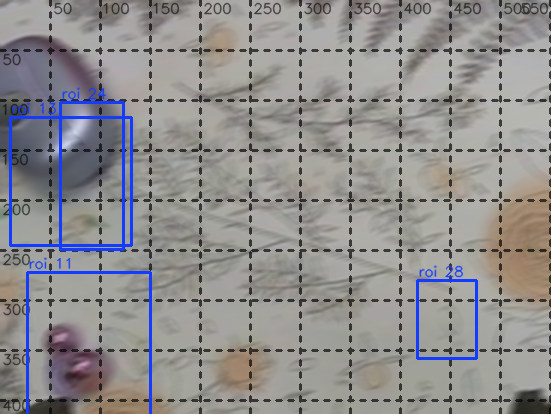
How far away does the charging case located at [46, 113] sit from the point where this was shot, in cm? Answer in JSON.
{"result_cm": 31.3}
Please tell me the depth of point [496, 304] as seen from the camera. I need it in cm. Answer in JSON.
{"result_cm": 28.1}
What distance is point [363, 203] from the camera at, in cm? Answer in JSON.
{"result_cm": 30.4}
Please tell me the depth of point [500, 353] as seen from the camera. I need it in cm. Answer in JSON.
{"result_cm": 27.5}
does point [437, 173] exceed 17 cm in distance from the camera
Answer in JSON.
{"result": true}
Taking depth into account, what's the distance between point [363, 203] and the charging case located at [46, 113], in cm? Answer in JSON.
{"result_cm": 12.4}
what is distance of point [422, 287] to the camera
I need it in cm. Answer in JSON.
{"result_cm": 28.9}
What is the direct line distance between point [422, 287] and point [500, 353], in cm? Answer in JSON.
{"result_cm": 3.6}
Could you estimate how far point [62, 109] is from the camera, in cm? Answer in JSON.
{"result_cm": 31.3}
